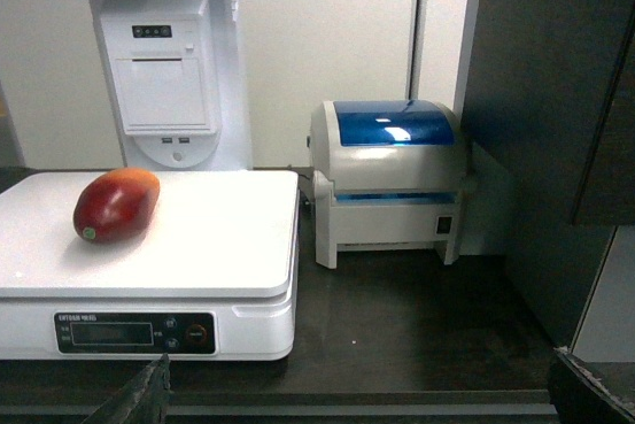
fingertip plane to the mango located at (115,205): 29.3 centimeters.
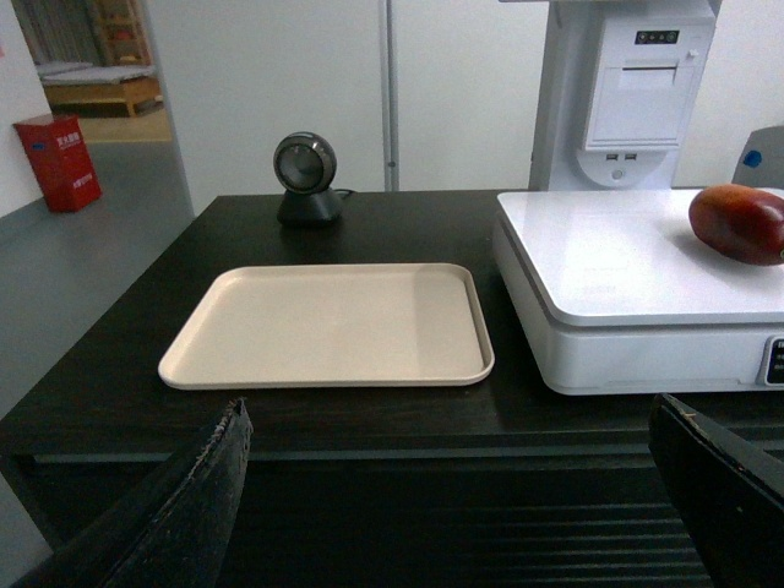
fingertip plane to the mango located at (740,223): 30.4 centimeters.
